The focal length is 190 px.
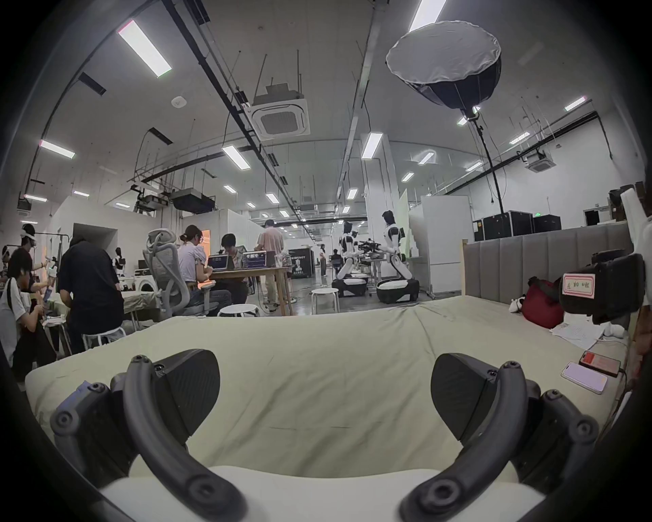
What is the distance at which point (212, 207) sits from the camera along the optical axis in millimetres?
6359

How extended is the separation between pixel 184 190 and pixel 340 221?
5.982m

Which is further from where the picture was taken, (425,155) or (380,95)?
(425,155)

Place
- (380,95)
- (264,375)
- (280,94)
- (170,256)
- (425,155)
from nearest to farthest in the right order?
(264,375), (170,256), (280,94), (380,95), (425,155)

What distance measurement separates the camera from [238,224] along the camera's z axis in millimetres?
6900

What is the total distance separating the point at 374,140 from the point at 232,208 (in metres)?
6.032

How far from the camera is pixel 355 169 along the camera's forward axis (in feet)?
21.890

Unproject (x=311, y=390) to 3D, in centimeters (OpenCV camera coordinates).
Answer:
(-3.5, 30.1, 38.6)

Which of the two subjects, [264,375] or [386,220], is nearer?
[264,375]

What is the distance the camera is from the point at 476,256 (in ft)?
3.151

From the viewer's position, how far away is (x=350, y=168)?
672.7cm

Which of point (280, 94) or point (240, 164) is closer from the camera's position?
point (280, 94)

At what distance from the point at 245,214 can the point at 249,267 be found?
6.700m

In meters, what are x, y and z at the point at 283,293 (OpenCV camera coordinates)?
(-0.462, 0.341, 2.001)

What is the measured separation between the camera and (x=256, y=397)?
35.4 centimetres

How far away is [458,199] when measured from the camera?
2.859 m

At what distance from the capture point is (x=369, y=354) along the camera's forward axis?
55.0 cm

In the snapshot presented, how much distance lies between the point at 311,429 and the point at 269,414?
0.095 metres

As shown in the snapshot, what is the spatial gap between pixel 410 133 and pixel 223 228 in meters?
7.372

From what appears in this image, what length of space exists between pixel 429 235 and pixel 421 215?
0.440m

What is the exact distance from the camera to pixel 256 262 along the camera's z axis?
2112 millimetres

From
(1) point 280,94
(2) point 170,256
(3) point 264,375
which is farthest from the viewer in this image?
(1) point 280,94

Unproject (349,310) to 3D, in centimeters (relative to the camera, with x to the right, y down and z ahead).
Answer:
(36.4, 76.2, 294.6)
